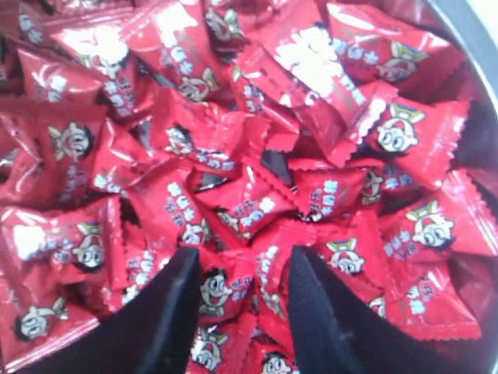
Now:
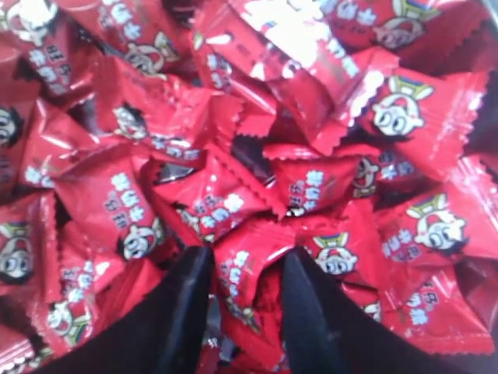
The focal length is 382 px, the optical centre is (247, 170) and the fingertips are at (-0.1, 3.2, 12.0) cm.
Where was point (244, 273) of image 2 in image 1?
[273, 264]
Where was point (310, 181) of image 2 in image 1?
[327, 189]
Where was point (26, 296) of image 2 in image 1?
[99, 282]
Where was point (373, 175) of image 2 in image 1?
[379, 185]
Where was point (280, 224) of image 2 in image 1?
[304, 222]
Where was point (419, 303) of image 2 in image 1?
[417, 295]
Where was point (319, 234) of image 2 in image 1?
[332, 240]
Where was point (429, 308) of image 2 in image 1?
[426, 300]
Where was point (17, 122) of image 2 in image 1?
[90, 139]
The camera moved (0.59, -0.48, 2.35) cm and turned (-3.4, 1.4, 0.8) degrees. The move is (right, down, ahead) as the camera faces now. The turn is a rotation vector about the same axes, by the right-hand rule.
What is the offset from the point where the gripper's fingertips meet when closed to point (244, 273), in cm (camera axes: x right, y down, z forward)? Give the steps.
Same point in image 1: (273, 264)
Lens distortion: small
With the camera's turn undone = (273, 264) rotated by (3.4, -1.4, -0.8) degrees = (264, 240)
Disparity in y = 240 - 273 = -33 px
Pixels from centre = 240 - 170 = 70 px
Depth = (focal length * move down - pixels from centre * move ahead) / disparity = (382 * (-0.48) - 70 * 2.35) / (-33) = (-183.36 - 164.5) / (-33) = -347.86 / (-33) = 10.5 cm
Right of the camera = (x - centre x) * depth / focal length = (244 - 247) * 10.5 / 382 = -0.1 cm
Down from the camera = (y - centre y) * depth / focal length = (273 - 170) * 10.5 / 382 = 2.8 cm
From the fingertips = (right, down, depth) - fingertips = (-0.1, 2.8, 10.5) - (-0.1, 3.2, 12.0) = (0.0, -0.4, -1.5) cm
If I closed now, would that point be between the fingertips? yes
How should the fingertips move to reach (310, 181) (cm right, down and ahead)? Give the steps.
Same point in image 1: (327, 189)
Lens distortion: small
With the camera's turn undone = (327, 189) rotated by (3.4, -1.4, -0.8) degrees = (317, 165)
Disparity in y = 165 - 181 = -16 px
Pixels from centre = 165 - 170 = -5 px
Depth = (focal length * move down - pixels from centre * move ahead) / disparity = (382 * (-0.48) - (-5) * 2.35) / (-16) = (-183.36 - (-11.75)) / (-16) = -171.61 / (-16) = 10.7 cm
Right of the camera = (x - centre x) * depth / focal length = (310 - 247) * 10.7 / 382 = 1.8 cm
Down from the camera = (y - centre y) * depth / focal length = (181 - 170) * 10.7 / 382 = 0.3 cm
From the fingertips = (right, down, depth) - fingertips = (1.8, 0.3, 10.7) - (-0.1, 3.2, 12.0) = (1.9, -2.9, -1.3) cm
If I closed now, would that point be between the fingertips? no
